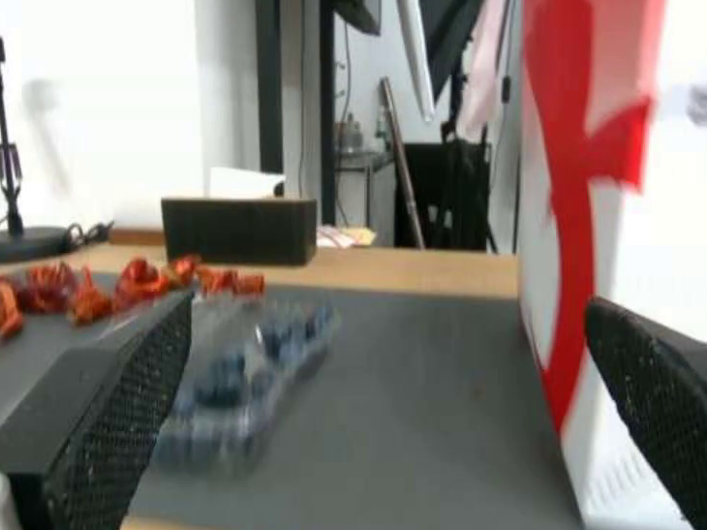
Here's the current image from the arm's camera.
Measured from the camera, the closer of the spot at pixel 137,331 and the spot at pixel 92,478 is the spot at pixel 92,478.
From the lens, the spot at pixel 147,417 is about 9.5 centimetres away.
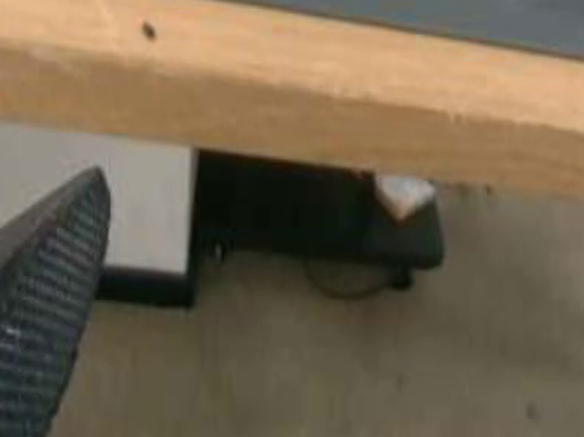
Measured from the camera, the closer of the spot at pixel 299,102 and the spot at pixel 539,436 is the spot at pixel 299,102.
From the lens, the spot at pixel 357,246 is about 125.2 centimetres away.
